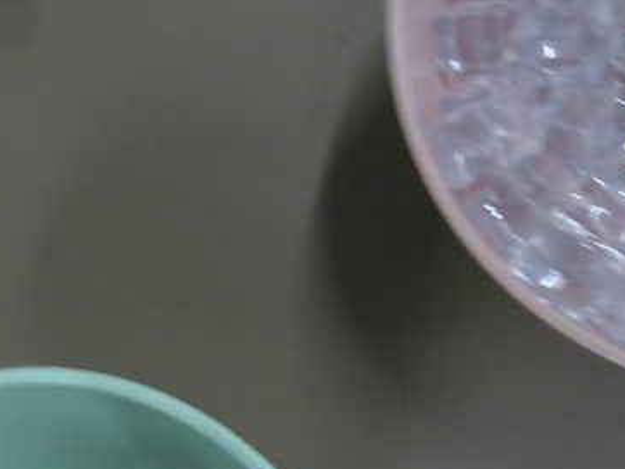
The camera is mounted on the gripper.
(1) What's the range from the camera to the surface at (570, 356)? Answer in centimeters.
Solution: ~29.2 centimeters
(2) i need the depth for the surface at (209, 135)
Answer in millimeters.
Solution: ~306 millimeters
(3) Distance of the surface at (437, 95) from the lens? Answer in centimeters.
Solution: ~23.6 centimeters
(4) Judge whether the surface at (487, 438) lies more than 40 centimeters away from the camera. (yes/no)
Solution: no
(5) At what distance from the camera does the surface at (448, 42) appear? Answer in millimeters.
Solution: ~244 millimeters
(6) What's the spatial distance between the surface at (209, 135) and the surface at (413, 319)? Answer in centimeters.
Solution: ~10.4 centimeters
